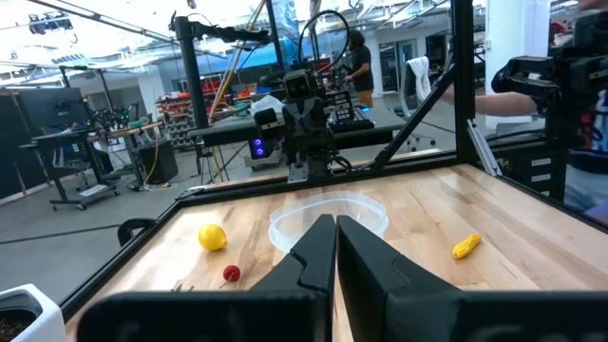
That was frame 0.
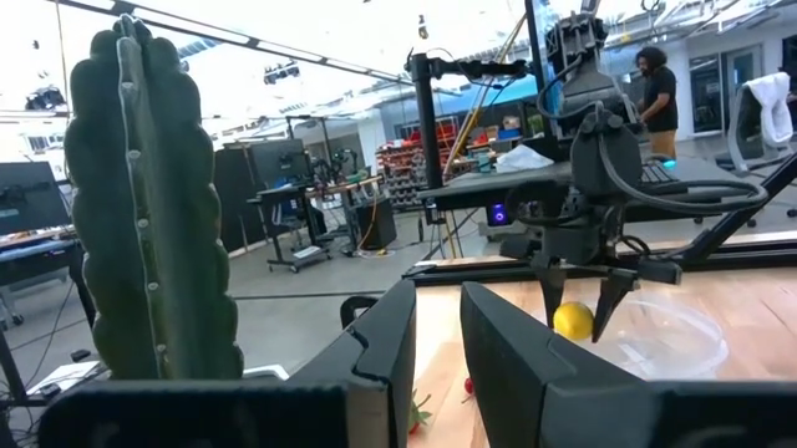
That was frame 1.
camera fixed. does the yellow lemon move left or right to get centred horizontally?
Left
